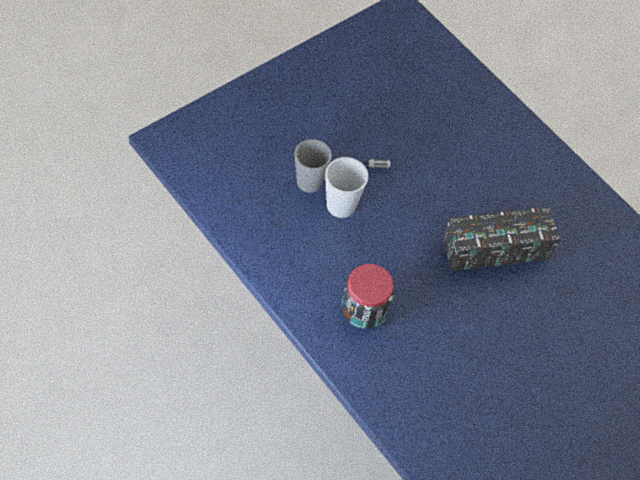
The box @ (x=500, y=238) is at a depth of 1.96 m.
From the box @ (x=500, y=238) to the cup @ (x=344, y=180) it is 0.31 m.
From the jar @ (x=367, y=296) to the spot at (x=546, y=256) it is 0.39 m.
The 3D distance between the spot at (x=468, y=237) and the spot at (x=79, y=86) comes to 1.53 m.
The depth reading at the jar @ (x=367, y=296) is 1.85 m.
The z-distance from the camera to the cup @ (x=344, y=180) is 2.04 m.
